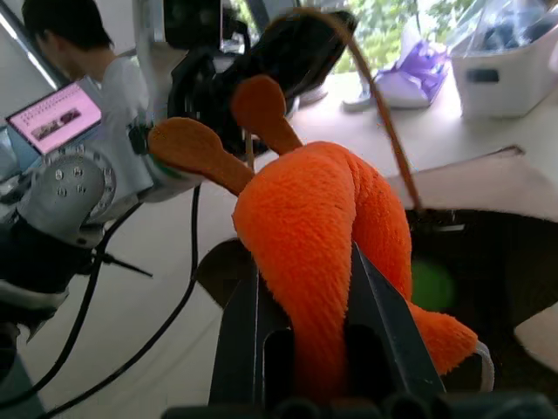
point (x=215, y=35) camera range (millimetres): 189
the orange toy near (x=323, y=227) camera range (millimetres): 70
point (x=324, y=340) camera range (millimetres): 61
point (x=182, y=163) camera range (millimetres): 130
